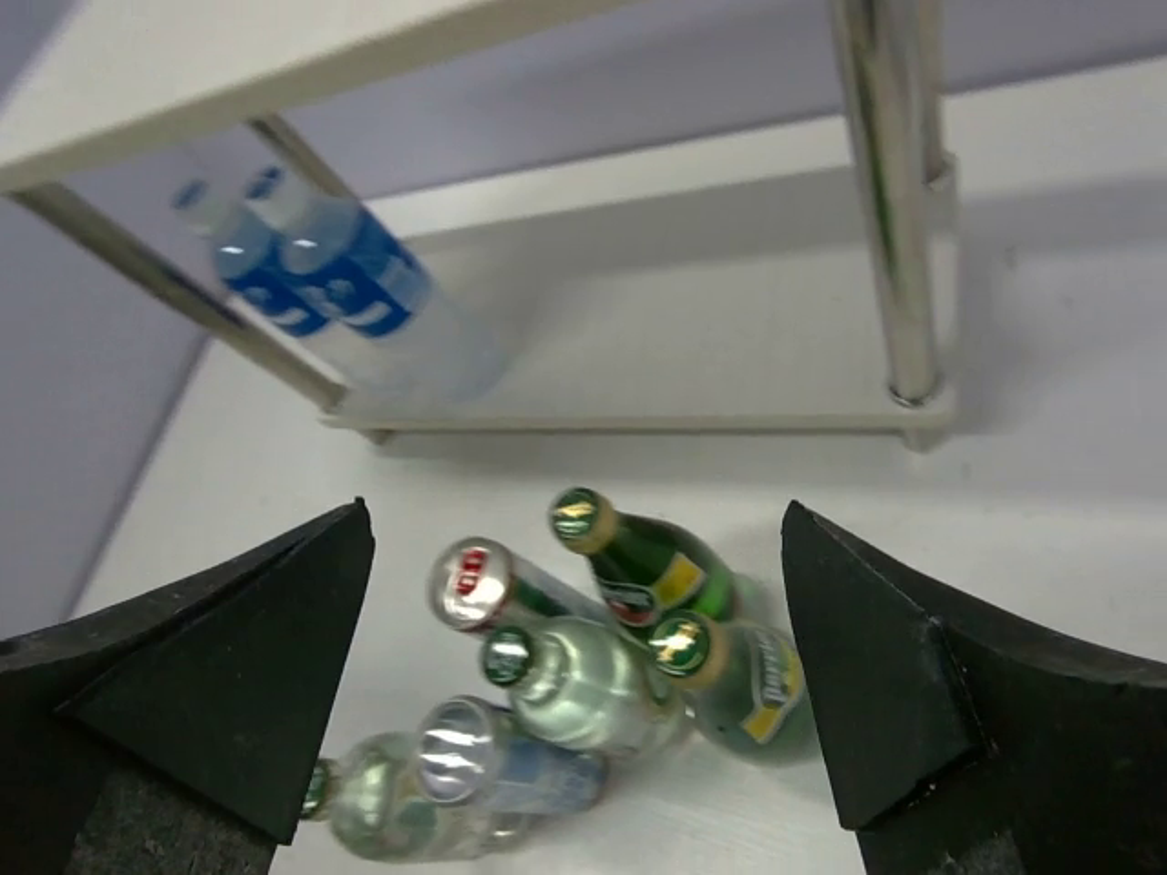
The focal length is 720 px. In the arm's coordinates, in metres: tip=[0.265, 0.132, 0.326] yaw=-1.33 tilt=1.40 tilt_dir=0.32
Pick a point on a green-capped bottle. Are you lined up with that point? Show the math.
Green-capped bottle: pixel (739, 675)
Spot straight below the gripper: (838, 719)
Offset right in the image ~ -0.015 m
Offset up in the image ~ 0.001 m
Image right, in the arm's axes = (cos(yaw), sin(yaw)) = (cos(-1.33), sin(-1.33)) = (0.238, -0.971)
Image up, in the arm's axes = (-sin(yaw), cos(yaw)) = (0.971, 0.238)
Move = offset right * image right + offset up * image up = -0.015 * (0.238, -0.971) + 0.001 * (0.971, 0.238) = (-0.003, 0.015) m
New position = tip + move = (0.265, 0.132) + (-0.003, 0.015) = (0.262, 0.147) m
Distance to move = sqrt((-0.003)**2 + 0.015**2) = 0.015 m
Lined up (within 0.02 m)? 0.015 < 0.02, so yes
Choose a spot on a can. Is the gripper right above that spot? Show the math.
Can: pixel (476, 757)
Spot straight below the gripper: (838, 719)
Offset right in the image ~ -0.149 m
Offset up in the image ~ -0.025 m
Image right, in the arm's axes = (cos(yaw), sin(yaw)) = (cos(-1.33), sin(-1.33)) = (0.238, -0.971)
Image up, in the arm's axes = (-sin(yaw), cos(yaw)) = (0.971, 0.238)
Move = offset right * image right + offset up * image up = -0.149 * (0.238, -0.971) + (-0.025) * (0.971, 0.238) = (-0.060, 0.139) m
New position = tip + move = (0.265, 0.132) + (-0.060, 0.139) = (0.205, 0.271) m
Distance to move = sqrt((-0.060)**2 + 0.139**2) = 0.151 m
Lined up (within 0.02 m)? 0.151 >= 0.02, so no
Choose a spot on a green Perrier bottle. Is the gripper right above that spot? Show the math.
Green Perrier bottle: pixel (653, 569)
Spot straight below the gripper: (838, 719)
Offset right in the image ~ -0.058 m
Offset up in the image ~ 0.057 m
Image right, in the arm's axes = (cos(yaw), sin(yaw)) = (cos(-1.33), sin(-1.33)) = (0.238, -0.971)
Image up, in the arm's axes = (-sin(yaw), cos(yaw)) = (0.971, 0.238)
Move = offset right * image right + offset up * image up = -0.058 * (0.238, -0.971) + 0.057 * (0.971, 0.238) = (0.042, 0.070) m
New position = tip + move = (0.265, 0.132) + (0.042, 0.070) = (0.307, 0.202) m
Distance to move = sqrt(0.042**2 + 0.070**2) = 0.082 m
Lined up (within 0.02 m)? 0.082 >= 0.02, so no
